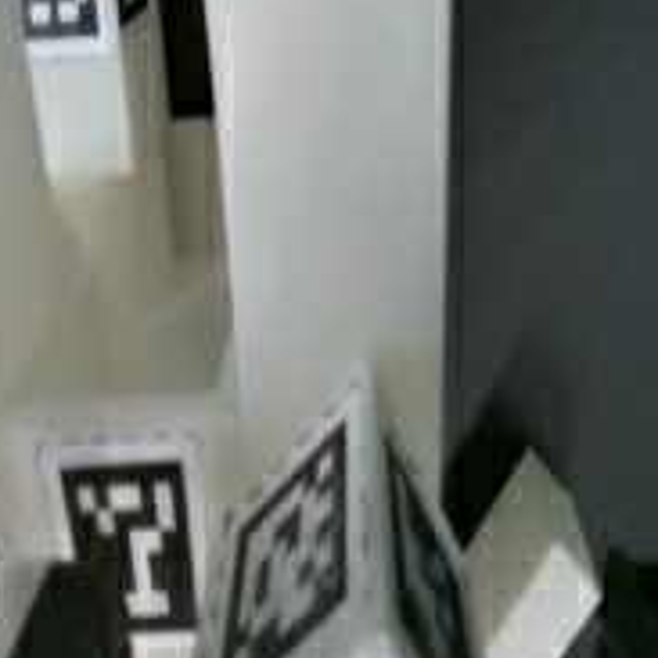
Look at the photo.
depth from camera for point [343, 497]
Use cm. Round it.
approx. 7 cm
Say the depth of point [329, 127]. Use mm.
approx. 72 mm
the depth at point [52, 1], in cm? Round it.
approx. 14 cm
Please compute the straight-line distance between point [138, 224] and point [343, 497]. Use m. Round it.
approx. 0.11 m
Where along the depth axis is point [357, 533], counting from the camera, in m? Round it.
approx. 0.06 m
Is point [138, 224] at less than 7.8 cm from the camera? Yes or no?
no
